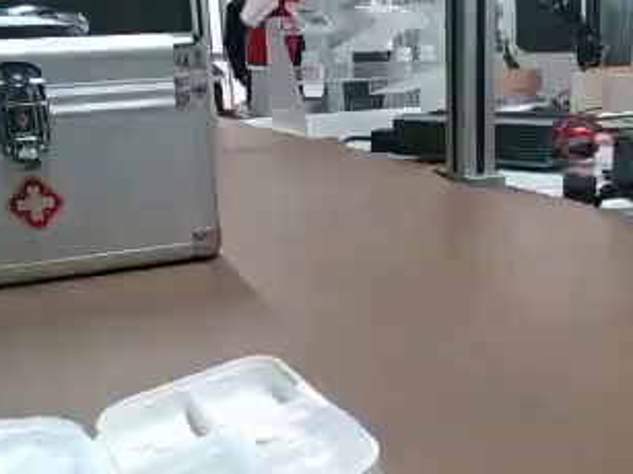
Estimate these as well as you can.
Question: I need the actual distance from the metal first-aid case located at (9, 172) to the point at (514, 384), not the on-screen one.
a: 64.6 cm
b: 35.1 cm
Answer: b

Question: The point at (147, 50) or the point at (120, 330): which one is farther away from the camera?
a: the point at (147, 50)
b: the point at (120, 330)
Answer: a

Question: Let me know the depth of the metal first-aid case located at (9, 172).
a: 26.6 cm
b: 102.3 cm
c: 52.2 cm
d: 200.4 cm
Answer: c

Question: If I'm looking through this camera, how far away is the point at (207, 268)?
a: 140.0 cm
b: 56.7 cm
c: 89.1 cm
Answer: b

